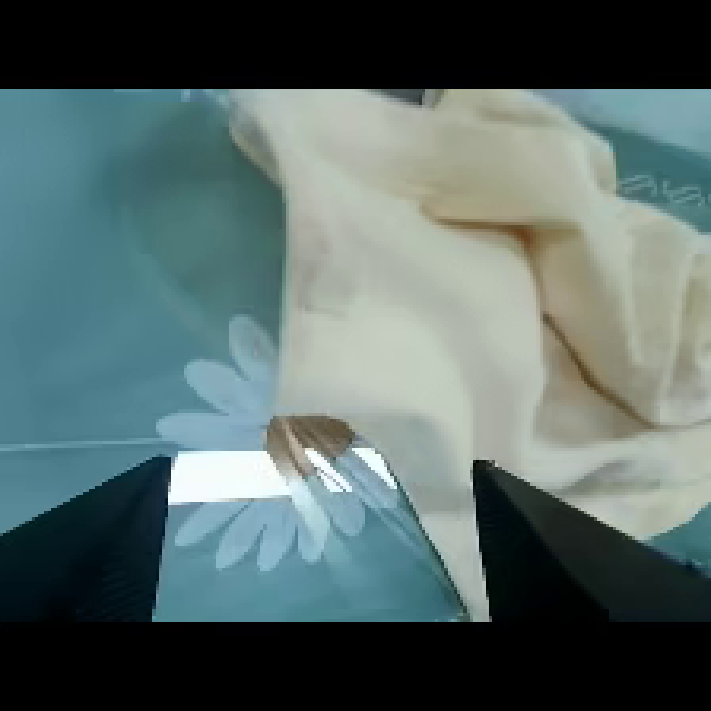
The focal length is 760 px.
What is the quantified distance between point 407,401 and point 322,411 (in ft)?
0.13

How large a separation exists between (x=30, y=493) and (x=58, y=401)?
0.03m

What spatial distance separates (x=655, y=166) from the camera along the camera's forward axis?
0.33 metres

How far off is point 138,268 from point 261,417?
0.07 m

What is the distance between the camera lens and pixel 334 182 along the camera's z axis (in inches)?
9.94

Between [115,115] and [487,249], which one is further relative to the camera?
[487,249]

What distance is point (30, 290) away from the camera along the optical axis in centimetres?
21.7

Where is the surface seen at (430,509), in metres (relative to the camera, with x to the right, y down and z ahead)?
(0.044, 0.063, 0.337)

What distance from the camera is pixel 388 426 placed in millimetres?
304

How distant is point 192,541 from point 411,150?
16.0 centimetres

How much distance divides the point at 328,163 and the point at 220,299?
0.06 meters

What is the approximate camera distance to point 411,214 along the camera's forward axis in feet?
0.90

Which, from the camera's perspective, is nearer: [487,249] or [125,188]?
[125,188]

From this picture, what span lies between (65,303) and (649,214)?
0.25m

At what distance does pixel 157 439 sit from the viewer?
0.26 metres

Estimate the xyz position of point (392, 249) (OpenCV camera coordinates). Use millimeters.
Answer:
(22, -43, 274)

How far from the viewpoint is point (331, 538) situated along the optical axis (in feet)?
1.03

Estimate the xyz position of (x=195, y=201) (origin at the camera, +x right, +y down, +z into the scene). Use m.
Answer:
(-0.041, -0.050, 0.231)

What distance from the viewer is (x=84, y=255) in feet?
0.72

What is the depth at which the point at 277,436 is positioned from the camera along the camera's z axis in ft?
0.91
